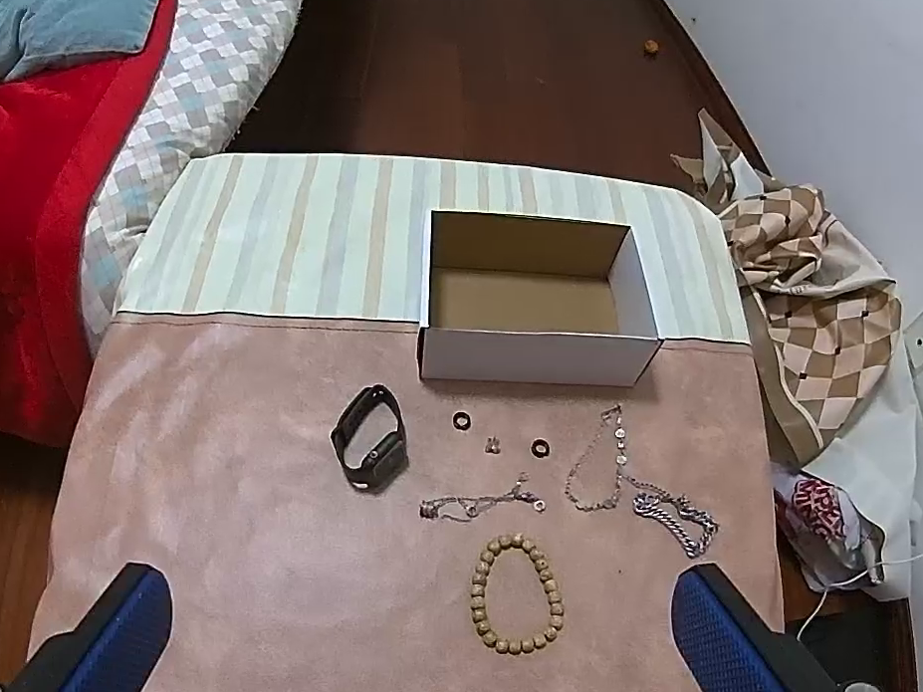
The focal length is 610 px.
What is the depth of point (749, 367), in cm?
50.0
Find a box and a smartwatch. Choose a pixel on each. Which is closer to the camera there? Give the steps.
Box: at (526, 301), depth ≈ 52.1 cm
Smartwatch: at (388, 458), depth ≈ 43.9 cm
Comparison: 43.9 < 52.1
Closer: smartwatch
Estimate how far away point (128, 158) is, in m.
0.558
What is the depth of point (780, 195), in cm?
84.6
